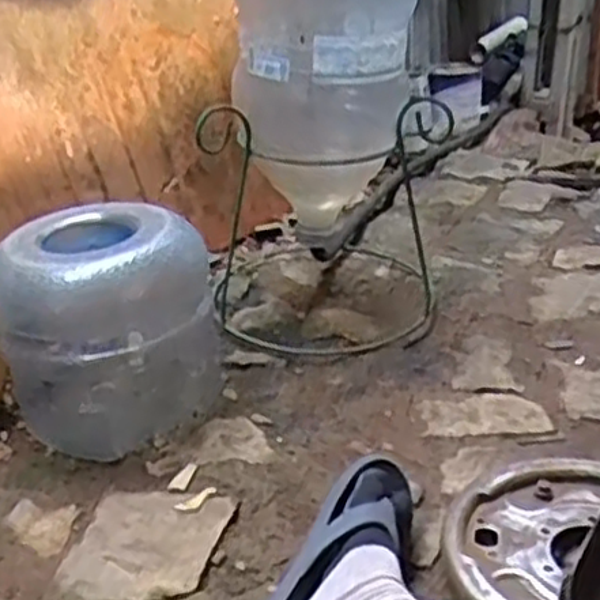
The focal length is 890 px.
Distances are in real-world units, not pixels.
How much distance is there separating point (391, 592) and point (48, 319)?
0.476 meters

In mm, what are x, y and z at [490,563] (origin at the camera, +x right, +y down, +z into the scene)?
(189, 262, 875)

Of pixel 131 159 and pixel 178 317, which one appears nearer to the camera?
pixel 178 317

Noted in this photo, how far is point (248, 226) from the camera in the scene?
1788 millimetres

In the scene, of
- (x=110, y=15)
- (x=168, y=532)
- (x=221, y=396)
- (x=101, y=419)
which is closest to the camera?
(x=168, y=532)

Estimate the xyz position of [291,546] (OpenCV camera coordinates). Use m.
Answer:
(-0.009, 0.268, 0.966)

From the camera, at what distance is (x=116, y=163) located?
143.1cm

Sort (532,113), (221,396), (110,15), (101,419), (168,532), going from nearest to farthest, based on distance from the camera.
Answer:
(168,532), (101,419), (221,396), (110,15), (532,113)

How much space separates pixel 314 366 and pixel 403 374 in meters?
0.124

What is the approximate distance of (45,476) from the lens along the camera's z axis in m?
1.047

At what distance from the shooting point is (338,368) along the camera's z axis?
1.241 meters

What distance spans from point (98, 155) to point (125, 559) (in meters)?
0.701

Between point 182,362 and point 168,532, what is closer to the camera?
point 168,532

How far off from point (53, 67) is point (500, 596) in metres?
0.958

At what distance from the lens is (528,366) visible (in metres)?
1.273

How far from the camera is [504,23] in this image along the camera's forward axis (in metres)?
2.309

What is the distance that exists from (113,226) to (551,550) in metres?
0.614

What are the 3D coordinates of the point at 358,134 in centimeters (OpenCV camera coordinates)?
(8.7, -24.5, 132.8)

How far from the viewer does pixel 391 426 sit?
113.2 centimetres

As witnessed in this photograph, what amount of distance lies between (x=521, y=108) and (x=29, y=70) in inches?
57.67

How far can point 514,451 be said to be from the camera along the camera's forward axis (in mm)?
1094

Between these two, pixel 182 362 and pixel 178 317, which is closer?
pixel 178 317

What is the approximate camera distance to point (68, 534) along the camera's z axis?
37.71 inches
